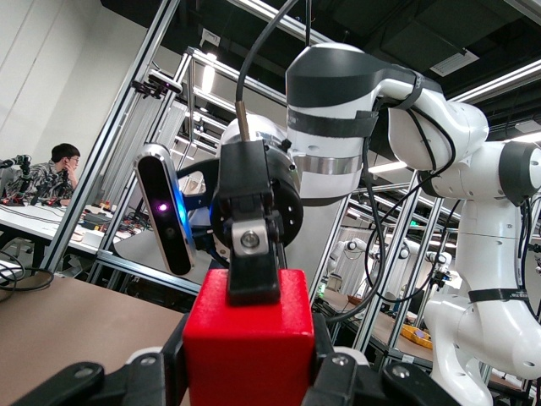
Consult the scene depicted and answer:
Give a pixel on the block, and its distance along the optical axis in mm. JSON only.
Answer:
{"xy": [249, 347], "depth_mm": 124}

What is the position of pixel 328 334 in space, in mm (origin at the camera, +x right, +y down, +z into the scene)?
(23, 54, 138)

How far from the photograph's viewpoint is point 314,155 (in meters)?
0.39

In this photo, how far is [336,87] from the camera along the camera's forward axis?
0.37 m

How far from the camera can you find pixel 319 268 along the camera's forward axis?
1.95 m

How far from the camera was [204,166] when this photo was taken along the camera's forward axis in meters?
0.25

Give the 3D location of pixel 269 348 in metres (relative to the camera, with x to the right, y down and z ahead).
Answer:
(-0.002, 0.054, 0.124)

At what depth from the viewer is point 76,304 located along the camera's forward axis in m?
0.90

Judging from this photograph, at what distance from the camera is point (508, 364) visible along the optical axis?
0.55 meters

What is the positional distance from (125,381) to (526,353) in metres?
0.66

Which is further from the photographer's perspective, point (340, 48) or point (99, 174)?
point (99, 174)

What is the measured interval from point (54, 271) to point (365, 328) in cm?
113.8

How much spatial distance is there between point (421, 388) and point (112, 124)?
1.19m

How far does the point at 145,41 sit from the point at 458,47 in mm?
3170

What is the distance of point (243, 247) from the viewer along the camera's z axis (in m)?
0.15

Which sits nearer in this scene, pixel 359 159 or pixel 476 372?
pixel 359 159

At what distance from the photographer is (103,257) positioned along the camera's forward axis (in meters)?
1.62

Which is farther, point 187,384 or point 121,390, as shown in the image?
point 187,384
